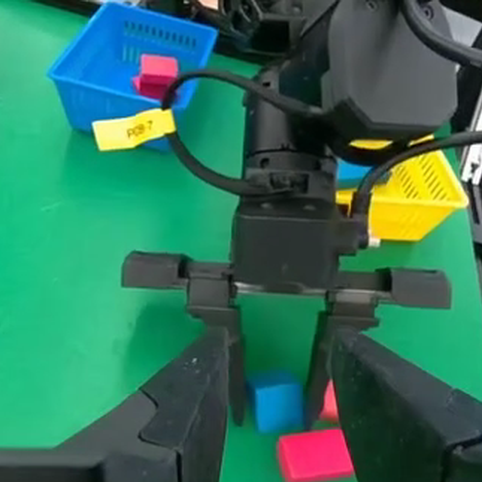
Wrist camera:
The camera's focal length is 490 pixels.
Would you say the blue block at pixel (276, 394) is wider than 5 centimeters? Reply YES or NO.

NO

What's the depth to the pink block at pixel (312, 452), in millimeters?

Roughly 277 millimeters.

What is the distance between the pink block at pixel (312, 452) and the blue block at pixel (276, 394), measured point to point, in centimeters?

approx 3.8 centimeters

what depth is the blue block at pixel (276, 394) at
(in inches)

11.3 inches, roughly.

